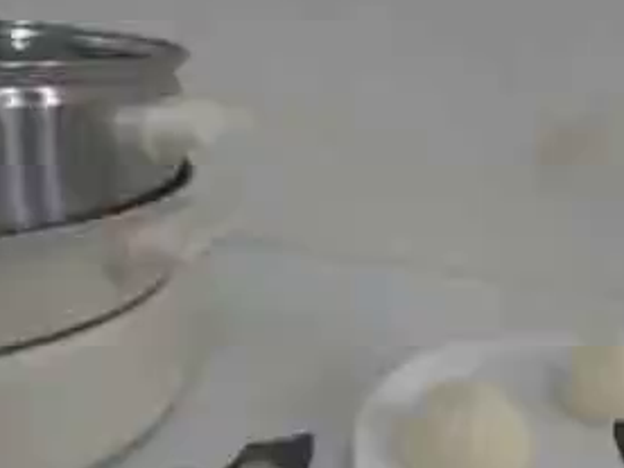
Find the depth of the spot at 494,421. Report lengths in m. Format: JSON
Answer:
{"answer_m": 0.427}
Farther one, the spot at 401,423 or the spot at 299,44? Format: JSON
Answer:
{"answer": "spot at 299,44"}
Estimate the distance between the camera and the spot at 188,200. Report lengths in m. Format: JSON
Answer:
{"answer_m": 0.440}
How far would I have to move to get from the spot at 536,55 to the spot at 598,313 in a straight line? Report lengths in m. Format: JSON
Answer:
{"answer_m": 0.242}
the depth at the spot at 536,55? Report lengths in m. Format: JSON
Answer:
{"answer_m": 0.663}
Let me know the depth of the spot at 405,319. Report lengths in m. Format: JSON
Answer:
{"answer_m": 0.620}
Checking: how far is the spot at 598,313 from my camera right now? Report lengths in m. Format: JSON
Answer:
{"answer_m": 0.621}
